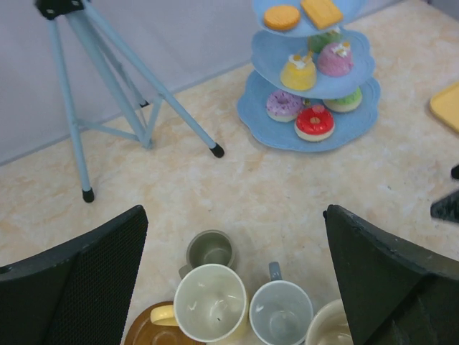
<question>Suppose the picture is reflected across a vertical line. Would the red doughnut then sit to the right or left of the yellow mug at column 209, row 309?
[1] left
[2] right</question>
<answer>[1]</answer>
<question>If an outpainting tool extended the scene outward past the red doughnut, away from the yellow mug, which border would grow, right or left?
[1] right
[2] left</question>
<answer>[1]</answer>
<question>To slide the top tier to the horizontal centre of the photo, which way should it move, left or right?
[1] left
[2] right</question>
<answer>[1]</answer>
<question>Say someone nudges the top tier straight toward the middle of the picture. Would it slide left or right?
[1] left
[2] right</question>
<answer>[1]</answer>
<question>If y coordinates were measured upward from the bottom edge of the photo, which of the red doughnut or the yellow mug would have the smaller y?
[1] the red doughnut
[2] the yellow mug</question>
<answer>[2]</answer>
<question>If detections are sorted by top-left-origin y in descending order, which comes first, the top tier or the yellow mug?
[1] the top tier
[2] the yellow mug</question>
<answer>[2]</answer>
